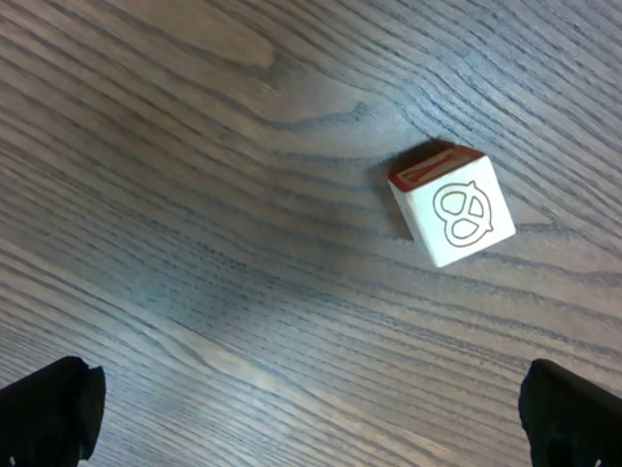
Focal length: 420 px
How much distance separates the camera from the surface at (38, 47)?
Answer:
Roughly 15.1 centimeters
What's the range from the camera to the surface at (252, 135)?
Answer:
Roughly 16.3 centimeters
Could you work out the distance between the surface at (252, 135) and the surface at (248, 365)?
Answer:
Roughly 10.5 centimeters
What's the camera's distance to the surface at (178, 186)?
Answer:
Roughly 16.9 centimeters
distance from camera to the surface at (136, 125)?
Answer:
Roughly 16.1 centimeters
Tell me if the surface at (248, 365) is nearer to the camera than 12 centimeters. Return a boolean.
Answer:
False
